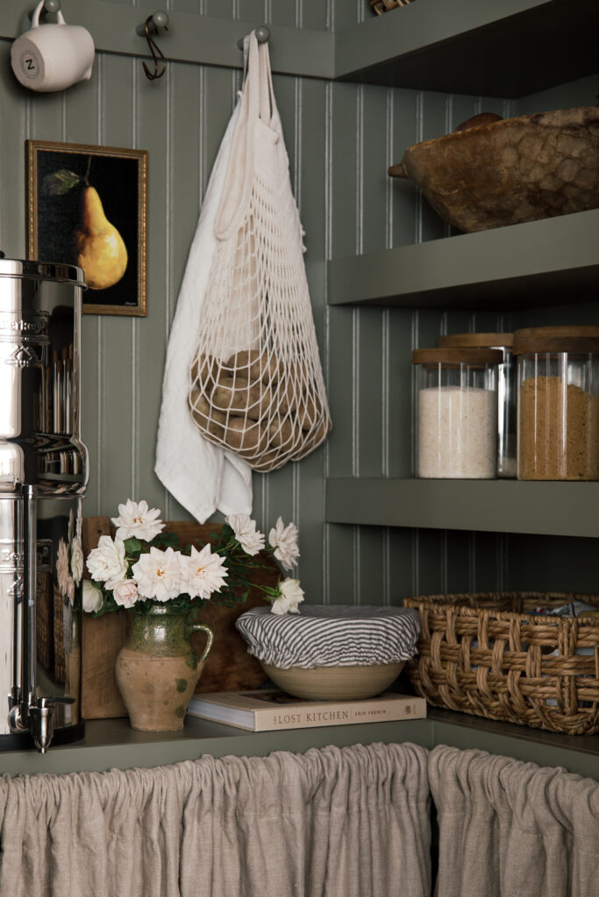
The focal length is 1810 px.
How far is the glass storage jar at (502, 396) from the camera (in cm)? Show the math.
Edge pixels: (485, 332), (498, 477)
Physical size ≈ 20.6 cm
Apparent size = √((498 − 485)² + (477 − 332)²) = 146 px
Depth = focal length × physical size / apparent size = 1810 × 20.6 / 146 = 255.4 cm
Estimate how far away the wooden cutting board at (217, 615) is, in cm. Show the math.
Edge pixels: (103, 516), (103, 720)
Physical size ≈ 29.4 cm
Apparent size = 720 − 516 = 204 px
Depth = focal length × physical size / apparent size = 1810 × 29.4 / 204 = 260.9 cm
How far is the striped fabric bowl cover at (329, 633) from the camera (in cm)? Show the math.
Edge pixels: (241, 635), (421, 629)
Physical size ≈ 24.4 cm
Apparent size = √((421 − 241)² + (635 − 629)²) = 180 px
Depth = focal length × physical size / apparent size = 1810 × 24.4 / 180 = 245.4 cm
